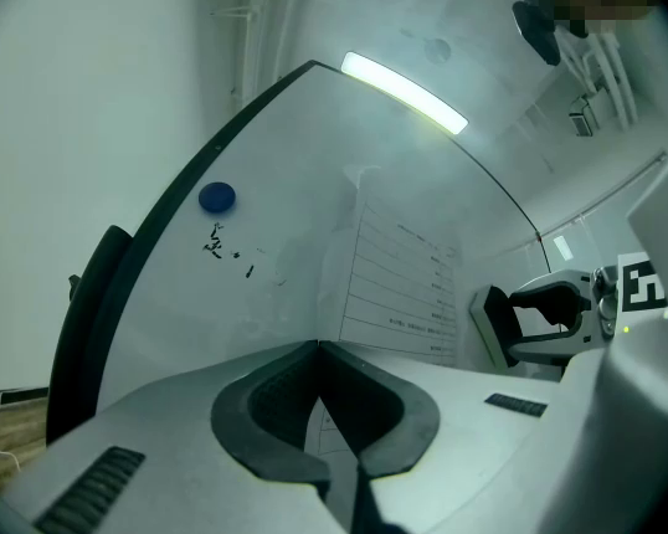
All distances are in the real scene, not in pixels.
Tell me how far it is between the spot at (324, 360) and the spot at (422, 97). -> 1.498 metres
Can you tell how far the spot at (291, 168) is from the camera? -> 0.170 metres
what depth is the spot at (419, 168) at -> 0.274 metres
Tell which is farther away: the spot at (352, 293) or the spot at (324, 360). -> the spot at (352, 293)
